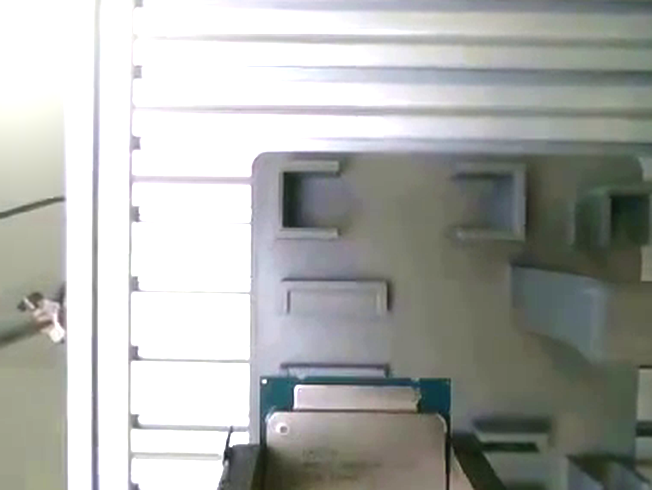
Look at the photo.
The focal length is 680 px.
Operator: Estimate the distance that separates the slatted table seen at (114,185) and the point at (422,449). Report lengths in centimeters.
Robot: ~27.8 cm
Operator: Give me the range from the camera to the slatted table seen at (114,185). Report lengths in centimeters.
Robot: ~38.3 cm
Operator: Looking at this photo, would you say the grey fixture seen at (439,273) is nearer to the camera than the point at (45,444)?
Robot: yes
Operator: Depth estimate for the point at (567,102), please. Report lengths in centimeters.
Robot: ~38.6 cm
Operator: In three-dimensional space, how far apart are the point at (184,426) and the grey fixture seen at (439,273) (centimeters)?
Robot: ~16.9 cm
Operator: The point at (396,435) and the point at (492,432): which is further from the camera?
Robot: the point at (492,432)
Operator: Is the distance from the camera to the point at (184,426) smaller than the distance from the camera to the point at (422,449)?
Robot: no
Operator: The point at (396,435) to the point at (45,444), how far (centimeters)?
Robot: ~123.8 cm
